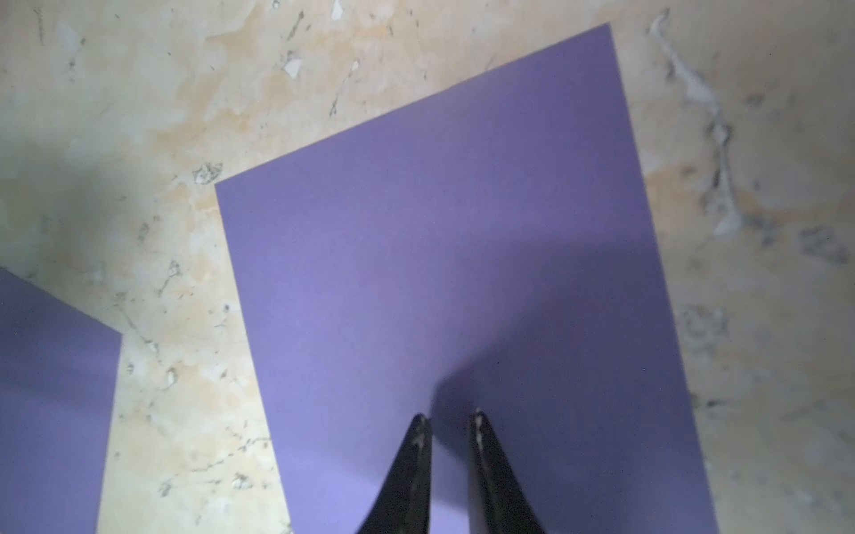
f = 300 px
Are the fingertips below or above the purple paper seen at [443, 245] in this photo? Below.
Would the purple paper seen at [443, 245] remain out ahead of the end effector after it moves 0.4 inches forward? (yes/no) Yes.
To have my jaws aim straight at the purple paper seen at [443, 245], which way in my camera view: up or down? Up.
